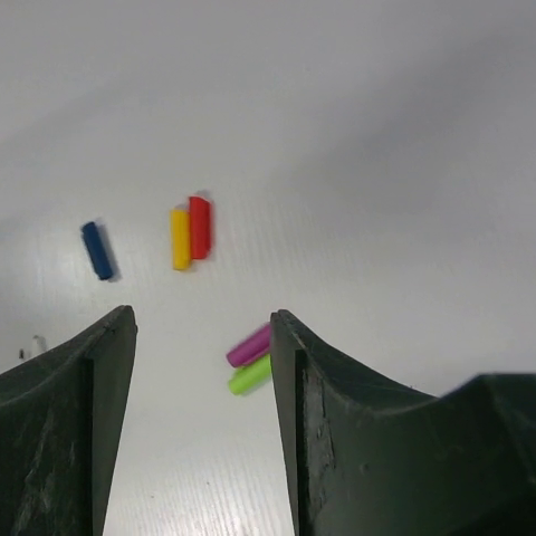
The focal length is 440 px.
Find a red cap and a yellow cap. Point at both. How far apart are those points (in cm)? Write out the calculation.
Red cap: at (200, 227), depth ≈ 29.0 cm
Yellow cap: at (180, 238), depth ≈ 29.1 cm
Difference across the image ≈ 1.5 cm
Depth difference = 29.1 − 29.0 = 0.1 cm
Total distance = √(difference across the image² + depth difference²) = √(1.5² + 0.1²) = 1.5 cm
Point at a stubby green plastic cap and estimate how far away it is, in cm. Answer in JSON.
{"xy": [249, 374], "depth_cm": 26.9}
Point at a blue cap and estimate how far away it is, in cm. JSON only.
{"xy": [96, 249], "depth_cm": 30.9}
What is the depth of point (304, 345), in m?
0.10
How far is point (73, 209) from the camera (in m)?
0.33
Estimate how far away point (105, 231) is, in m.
0.32
